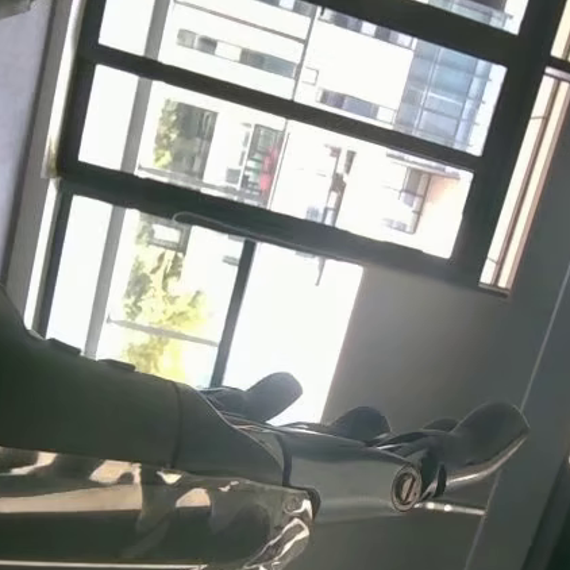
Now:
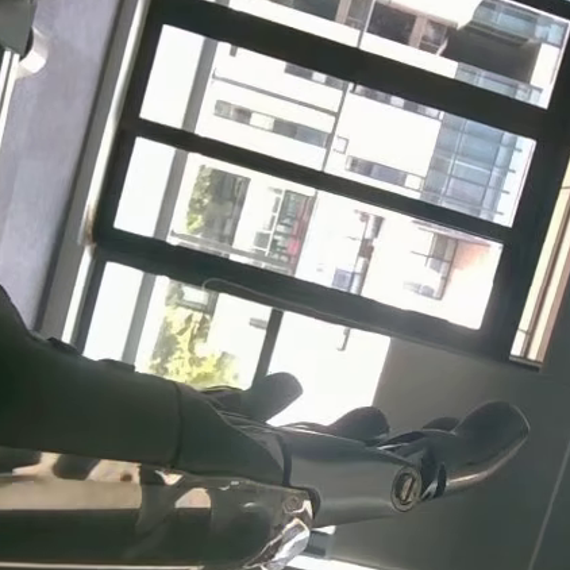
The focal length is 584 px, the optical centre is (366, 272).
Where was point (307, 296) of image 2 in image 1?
[280, 229]
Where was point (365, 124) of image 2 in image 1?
[335, 54]
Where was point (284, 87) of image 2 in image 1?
[250, 13]
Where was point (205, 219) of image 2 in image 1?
[173, 155]
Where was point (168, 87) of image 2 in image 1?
[127, 13]
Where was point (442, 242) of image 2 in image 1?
[415, 176]
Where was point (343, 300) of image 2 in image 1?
[317, 232]
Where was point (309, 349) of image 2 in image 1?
[284, 283]
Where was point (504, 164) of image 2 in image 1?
[477, 95]
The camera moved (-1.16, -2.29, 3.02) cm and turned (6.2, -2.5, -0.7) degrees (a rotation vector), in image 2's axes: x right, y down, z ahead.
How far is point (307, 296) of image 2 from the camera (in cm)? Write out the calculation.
Same point in image 1: (280, 229)
Lens distortion: small
With the camera's turn undone = (280, 229) rotated by (-6.2, 2.5, 0.7) degrees = (306, 291)
Disparity in y = 291 − 296 = -5 px, too small to triangulate
Depth by eye ≈ 276.3 cm
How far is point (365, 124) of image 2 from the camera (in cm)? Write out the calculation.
Same point in image 1: (335, 54)
Lens distortion: small
With the camera's turn undone = (335, 54) rotated by (-6.2, 2.5, 0.7) degrees = (363, 124)
Disparity in x = 363 − 365 = -2 px, too small to triangulate
Depth by eye ≈ 273.3 cm
